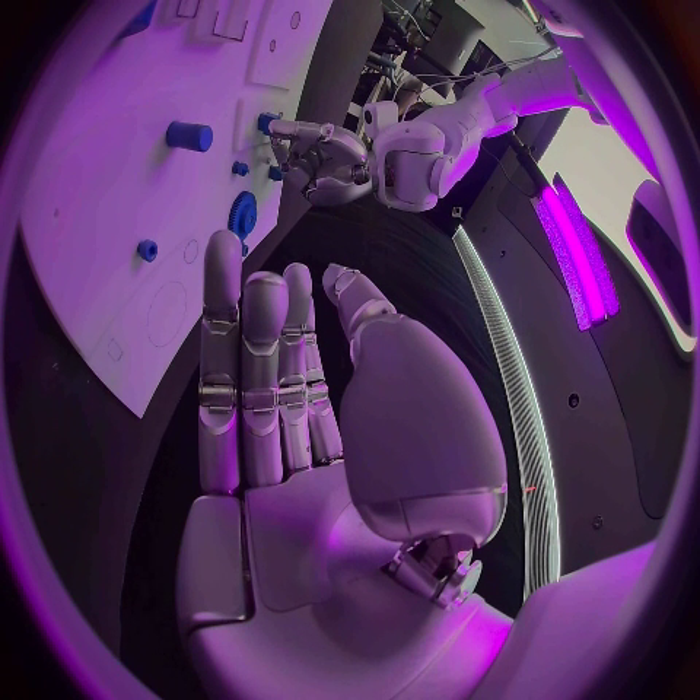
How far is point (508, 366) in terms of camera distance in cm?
116.3

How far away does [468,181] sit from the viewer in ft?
6.434

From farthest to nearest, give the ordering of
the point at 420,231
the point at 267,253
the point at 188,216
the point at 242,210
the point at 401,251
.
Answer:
1. the point at 420,231
2. the point at 401,251
3. the point at 267,253
4. the point at 242,210
5. the point at 188,216

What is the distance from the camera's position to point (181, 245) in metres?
0.152

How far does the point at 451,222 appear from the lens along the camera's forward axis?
2349mm

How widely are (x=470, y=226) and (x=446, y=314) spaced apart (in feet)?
5.125

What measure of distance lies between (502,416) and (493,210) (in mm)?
1908

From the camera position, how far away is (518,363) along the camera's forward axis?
1.086m

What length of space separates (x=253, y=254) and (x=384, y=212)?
1.871 meters

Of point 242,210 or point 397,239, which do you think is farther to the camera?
point 397,239

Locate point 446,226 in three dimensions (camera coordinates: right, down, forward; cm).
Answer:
(149.0, -144.1, 240.1)

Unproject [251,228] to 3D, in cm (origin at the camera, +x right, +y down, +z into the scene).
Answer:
(-14.0, -14.8, 25.5)

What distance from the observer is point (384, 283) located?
1.217m

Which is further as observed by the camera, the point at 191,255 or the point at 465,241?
the point at 465,241

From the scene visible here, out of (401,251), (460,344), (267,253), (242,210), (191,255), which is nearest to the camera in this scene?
(191,255)

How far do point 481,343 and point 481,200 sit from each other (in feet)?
5.877

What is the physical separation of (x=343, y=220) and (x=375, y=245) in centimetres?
30.8

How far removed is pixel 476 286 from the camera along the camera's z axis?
1.720 m

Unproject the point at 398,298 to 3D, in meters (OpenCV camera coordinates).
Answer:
(0.351, -0.270, 1.211)

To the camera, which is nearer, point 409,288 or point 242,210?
point 242,210

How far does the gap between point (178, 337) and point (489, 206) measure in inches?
114.37

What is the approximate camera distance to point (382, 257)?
1.370 metres

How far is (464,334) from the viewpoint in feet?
4.322
